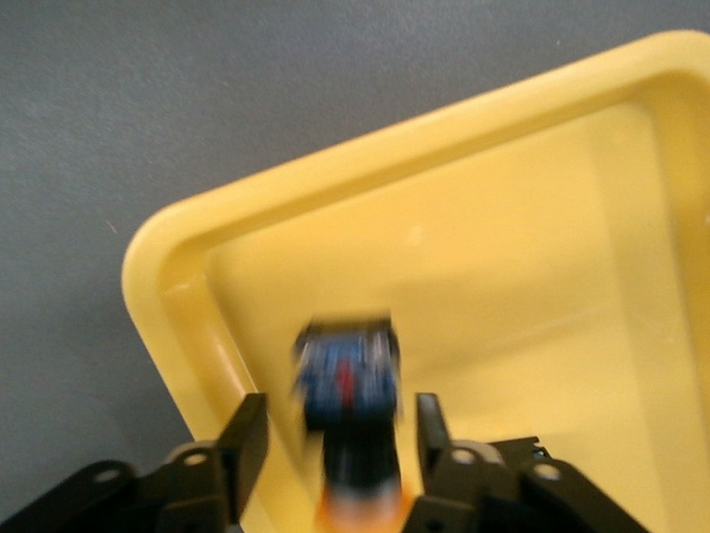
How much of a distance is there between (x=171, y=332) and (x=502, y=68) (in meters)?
0.18

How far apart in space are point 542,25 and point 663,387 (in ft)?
0.63

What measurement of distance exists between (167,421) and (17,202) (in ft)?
0.42

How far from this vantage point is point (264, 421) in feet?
0.52

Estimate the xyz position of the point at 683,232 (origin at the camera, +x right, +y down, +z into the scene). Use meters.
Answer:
(0.158, -0.016, 0.216)

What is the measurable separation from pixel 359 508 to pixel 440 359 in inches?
4.01

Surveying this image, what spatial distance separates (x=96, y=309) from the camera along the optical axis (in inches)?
8.85

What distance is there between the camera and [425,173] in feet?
0.69

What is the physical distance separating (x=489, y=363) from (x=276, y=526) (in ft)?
0.43

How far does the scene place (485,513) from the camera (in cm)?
10.4

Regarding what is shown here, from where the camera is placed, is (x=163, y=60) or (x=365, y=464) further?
(x=163, y=60)

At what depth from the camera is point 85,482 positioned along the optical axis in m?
0.11

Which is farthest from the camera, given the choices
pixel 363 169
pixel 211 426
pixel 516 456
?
pixel 516 456

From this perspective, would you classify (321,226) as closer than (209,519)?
No

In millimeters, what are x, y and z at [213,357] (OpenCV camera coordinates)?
(-64, 41, 210)

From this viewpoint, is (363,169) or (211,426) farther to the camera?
(211,426)

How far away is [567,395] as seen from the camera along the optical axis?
241 millimetres

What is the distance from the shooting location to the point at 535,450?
0.24 metres

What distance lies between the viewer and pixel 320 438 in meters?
0.15

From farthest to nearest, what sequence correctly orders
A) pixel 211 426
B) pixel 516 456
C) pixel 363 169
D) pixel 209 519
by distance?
1. pixel 516 456
2. pixel 211 426
3. pixel 363 169
4. pixel 209 519

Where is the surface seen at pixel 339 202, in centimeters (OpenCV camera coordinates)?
(-0.7, -2.9, 21.1)

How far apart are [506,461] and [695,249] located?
139mm

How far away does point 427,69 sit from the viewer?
199 millimetres
